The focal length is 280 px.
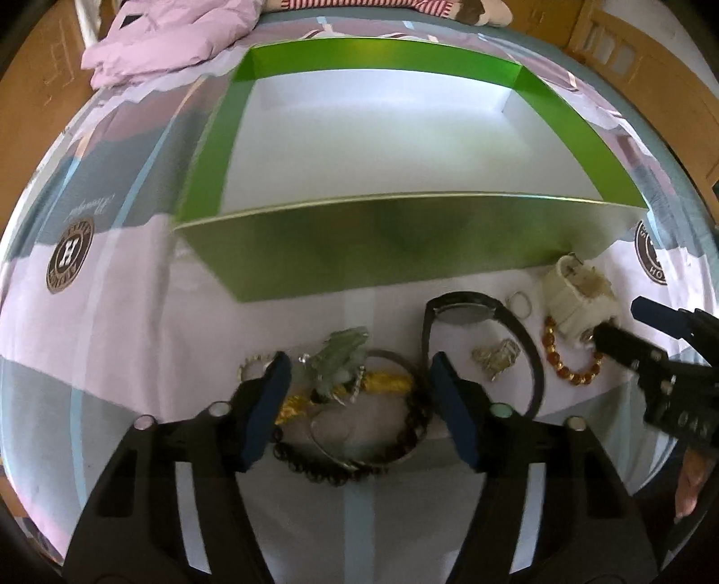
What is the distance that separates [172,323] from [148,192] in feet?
0.42

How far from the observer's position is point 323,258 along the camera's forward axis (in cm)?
11.2

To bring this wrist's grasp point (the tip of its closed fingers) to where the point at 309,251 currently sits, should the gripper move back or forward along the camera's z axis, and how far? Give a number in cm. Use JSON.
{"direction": "back", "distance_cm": 2.5}

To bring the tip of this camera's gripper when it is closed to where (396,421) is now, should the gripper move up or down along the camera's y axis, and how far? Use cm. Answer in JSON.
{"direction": "down", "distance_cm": 3.1}

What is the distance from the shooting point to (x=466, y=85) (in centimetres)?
21.5

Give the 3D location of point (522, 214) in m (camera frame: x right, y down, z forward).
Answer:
(0.071, -0.031, 0.103)

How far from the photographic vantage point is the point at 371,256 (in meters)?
0.12

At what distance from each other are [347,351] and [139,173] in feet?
0.83

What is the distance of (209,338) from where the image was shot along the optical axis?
13.3 centimetres

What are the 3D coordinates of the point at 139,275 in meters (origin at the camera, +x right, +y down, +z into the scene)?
(-0.147, -0.007, 0.142)

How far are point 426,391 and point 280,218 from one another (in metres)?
0.10

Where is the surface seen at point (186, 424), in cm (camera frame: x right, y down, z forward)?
(-5.5, 4.5, 6.8)

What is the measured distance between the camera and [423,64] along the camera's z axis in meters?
0.19

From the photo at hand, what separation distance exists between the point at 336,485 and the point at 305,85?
296mm

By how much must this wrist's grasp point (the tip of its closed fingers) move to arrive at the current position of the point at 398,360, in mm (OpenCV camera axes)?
(20, 3, 5)

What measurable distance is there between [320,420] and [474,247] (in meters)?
0.11

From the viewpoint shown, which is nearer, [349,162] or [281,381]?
[281,381]

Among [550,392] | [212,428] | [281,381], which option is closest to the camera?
[212,428]

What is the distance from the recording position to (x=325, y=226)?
0.09 m

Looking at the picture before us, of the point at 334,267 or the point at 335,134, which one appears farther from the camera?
the point at 335,134

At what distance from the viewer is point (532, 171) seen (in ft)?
0.67

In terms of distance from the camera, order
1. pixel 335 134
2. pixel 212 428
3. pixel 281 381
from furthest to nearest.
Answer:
pixel 335 134, pixel 281 381, pixel 212 428

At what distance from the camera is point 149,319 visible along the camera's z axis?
5.17 inches

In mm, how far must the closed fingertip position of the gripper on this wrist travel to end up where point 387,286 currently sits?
43

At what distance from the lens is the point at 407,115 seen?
220mm

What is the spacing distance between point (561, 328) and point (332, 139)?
0.21 meters
